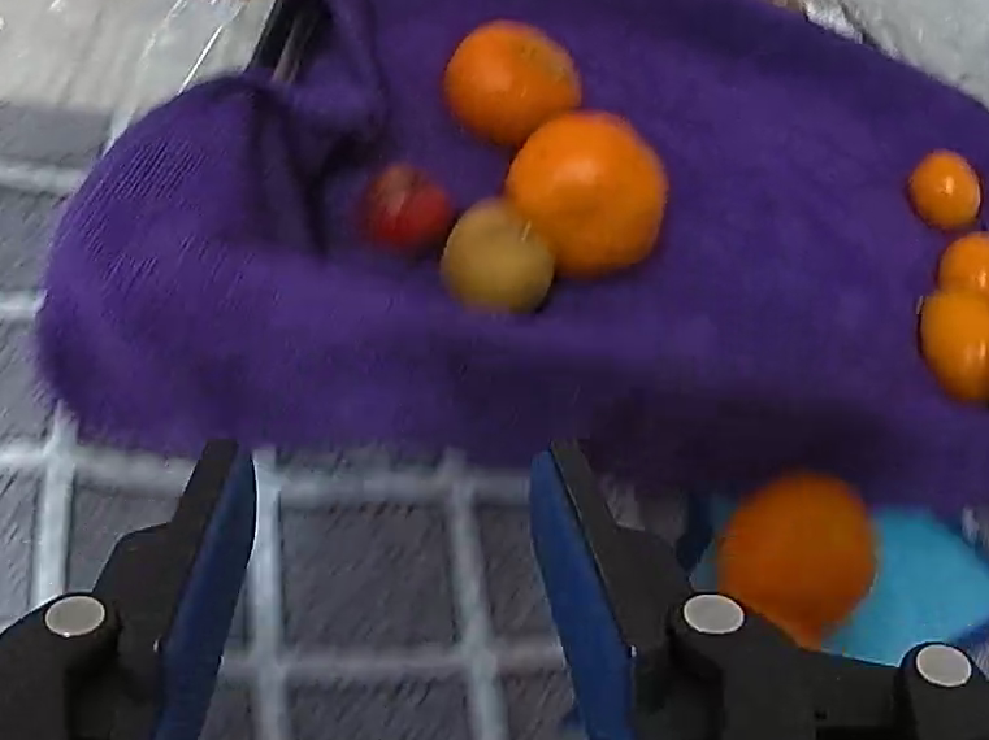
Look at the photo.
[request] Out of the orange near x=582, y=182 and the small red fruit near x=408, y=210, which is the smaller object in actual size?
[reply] The small red fruit.
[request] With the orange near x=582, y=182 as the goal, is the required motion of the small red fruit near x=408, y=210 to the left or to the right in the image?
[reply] Right.
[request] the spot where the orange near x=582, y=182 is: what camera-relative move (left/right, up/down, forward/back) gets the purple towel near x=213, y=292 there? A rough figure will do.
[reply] Right by 8 cm, then up by 3 cm, then forward by 4 cm.
